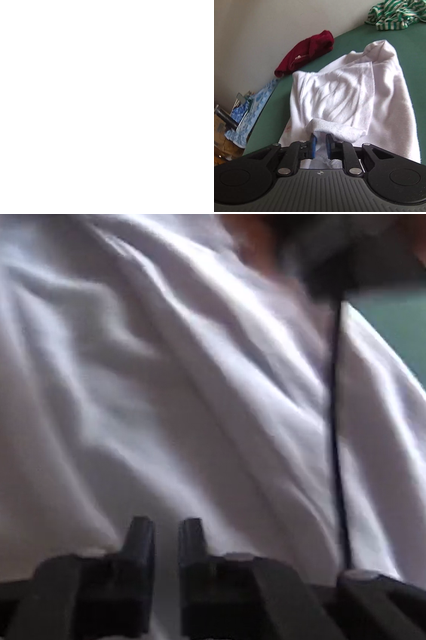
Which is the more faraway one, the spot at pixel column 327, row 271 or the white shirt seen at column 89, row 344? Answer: the white shirt seen at column 89, row 344
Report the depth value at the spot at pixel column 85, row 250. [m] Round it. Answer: about 0.26 m
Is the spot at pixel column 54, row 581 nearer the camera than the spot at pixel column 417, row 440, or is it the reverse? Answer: the spot at pixel column 54, row 581
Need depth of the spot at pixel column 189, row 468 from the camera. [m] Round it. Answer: about 0.20 m
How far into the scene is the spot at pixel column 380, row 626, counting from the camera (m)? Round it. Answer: about 0.08 m
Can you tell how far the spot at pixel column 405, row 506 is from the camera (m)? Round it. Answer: about 0.20 m
